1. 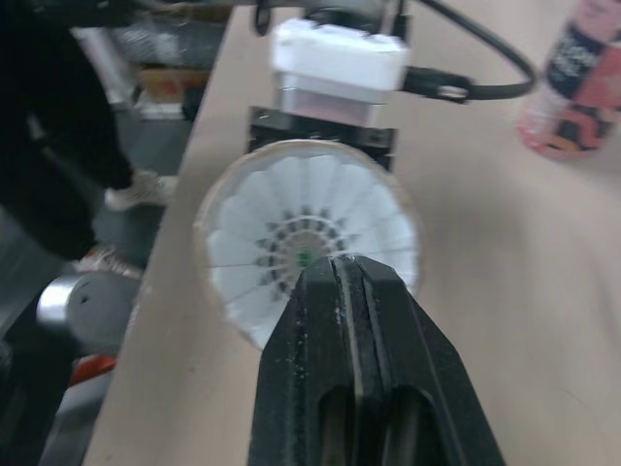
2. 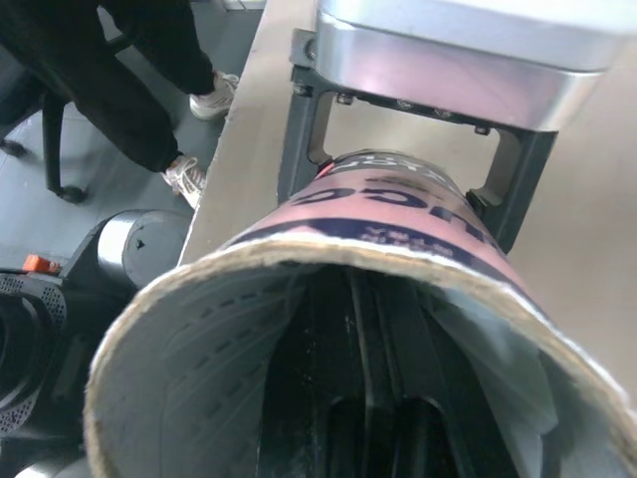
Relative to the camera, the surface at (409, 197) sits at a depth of 0.06 meters.
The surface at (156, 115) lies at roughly 0.86 meters from the camera.
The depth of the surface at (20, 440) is 0.25 meters.
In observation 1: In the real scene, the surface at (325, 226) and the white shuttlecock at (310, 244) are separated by 0.01 meters, point to point.
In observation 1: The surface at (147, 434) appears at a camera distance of 0.20 meters.
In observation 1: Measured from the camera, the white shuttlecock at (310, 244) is 0.15 meters away.
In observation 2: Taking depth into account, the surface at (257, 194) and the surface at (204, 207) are 0.03 meters apart.
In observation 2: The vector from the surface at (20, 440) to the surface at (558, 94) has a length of 0.34 meters.
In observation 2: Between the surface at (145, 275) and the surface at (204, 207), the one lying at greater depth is the surface at (145, 275).
